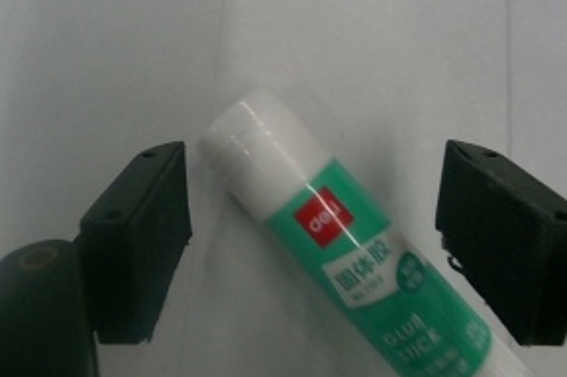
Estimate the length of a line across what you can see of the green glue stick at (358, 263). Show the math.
Actual size ≈ 2.1 cm
Edge pixels: (328, 292), (394, 230)
Size in the image = sqrt((394 - 328)^2 + (292 - 230)^2) = 91 px
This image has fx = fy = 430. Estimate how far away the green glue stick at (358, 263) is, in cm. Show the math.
Distance from the camera = focal length * actual size / size in the image = 430 * 2.1 / 91 = 9.9 cm
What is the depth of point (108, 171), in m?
0.118
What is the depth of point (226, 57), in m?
0.126
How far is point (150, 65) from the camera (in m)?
0.124
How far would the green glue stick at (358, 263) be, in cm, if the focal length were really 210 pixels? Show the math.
Distance from the camera = focal length * actual size / size in the image = 210 * 2.1 / 91 = 4.8 cm
